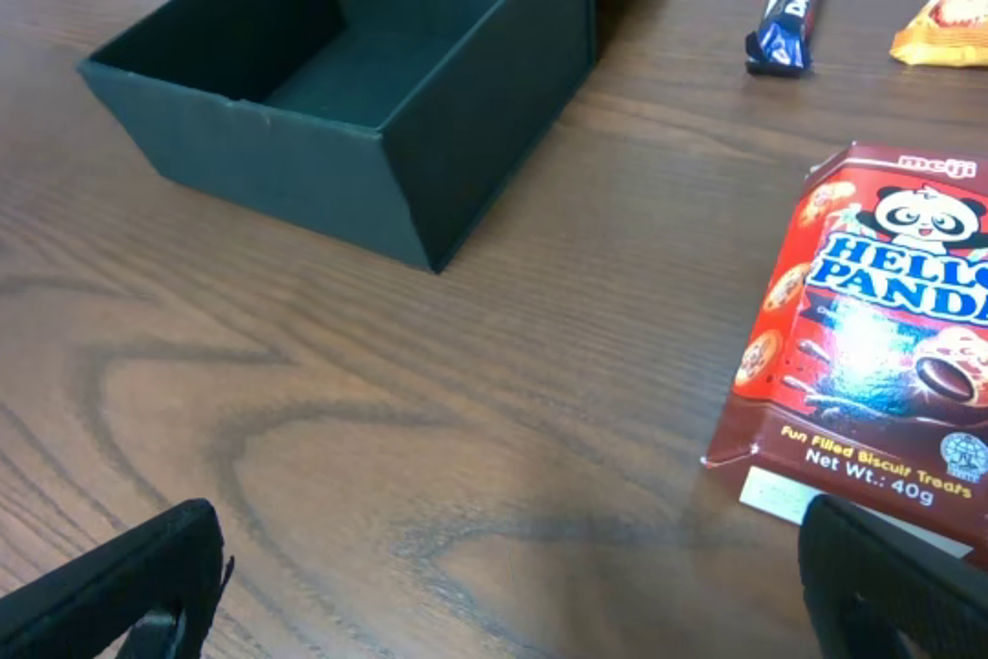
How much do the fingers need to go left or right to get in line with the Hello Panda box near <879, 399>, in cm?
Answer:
10.5 cm right.
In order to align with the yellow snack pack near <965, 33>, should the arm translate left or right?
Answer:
Right.
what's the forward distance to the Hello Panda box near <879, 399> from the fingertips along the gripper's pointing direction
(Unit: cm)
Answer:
7.0 cm.
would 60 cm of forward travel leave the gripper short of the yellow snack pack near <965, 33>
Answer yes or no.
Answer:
No.
